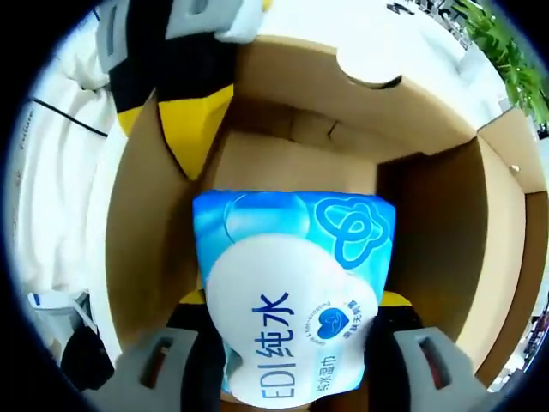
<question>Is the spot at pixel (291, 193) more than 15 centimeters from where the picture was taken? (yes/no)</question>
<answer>no</answer>
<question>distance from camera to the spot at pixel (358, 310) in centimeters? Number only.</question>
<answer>6.4</answer>
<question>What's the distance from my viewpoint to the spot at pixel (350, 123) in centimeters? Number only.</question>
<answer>8.9</answer>
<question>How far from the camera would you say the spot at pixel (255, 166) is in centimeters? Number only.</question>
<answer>12.9</answer>
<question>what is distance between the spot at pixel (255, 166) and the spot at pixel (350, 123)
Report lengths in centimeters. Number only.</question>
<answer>7.3</answer>
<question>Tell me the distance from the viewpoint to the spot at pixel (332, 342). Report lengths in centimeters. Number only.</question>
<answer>6.2</answer>
